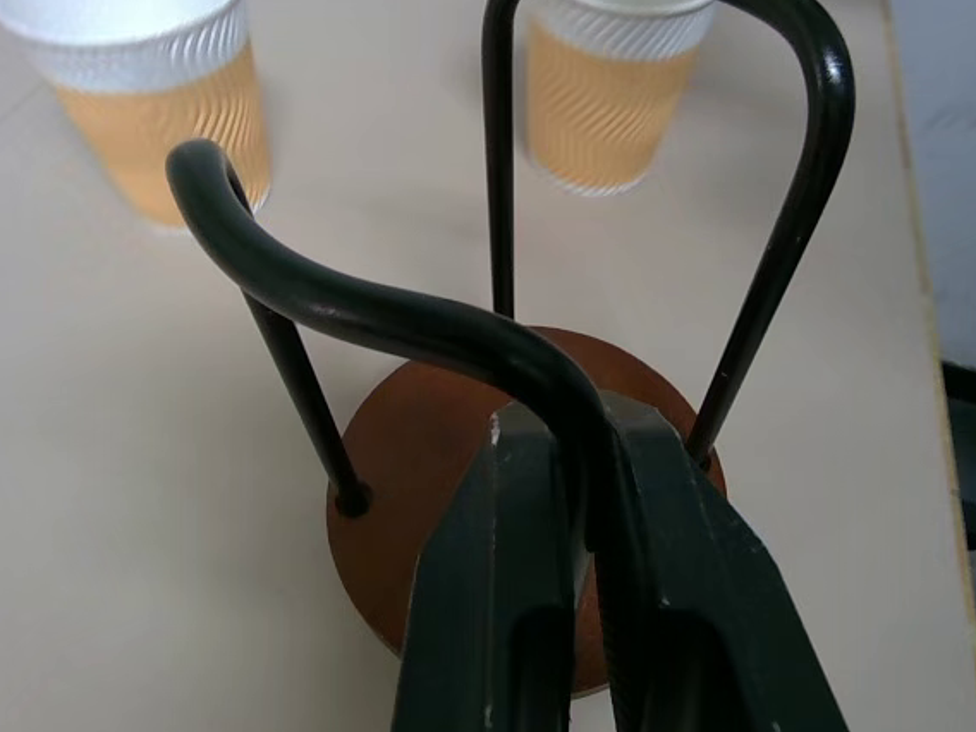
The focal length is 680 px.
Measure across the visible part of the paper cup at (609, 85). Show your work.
Real size ≈ 5.9 cm
Edge pixels: (527, 65), (676, 102)
Size in pixels = √((676 - 527)² + (102 - 65)²) = 154 px
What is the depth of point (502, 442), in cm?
7.7
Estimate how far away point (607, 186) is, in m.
0.29
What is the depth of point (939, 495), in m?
0.22
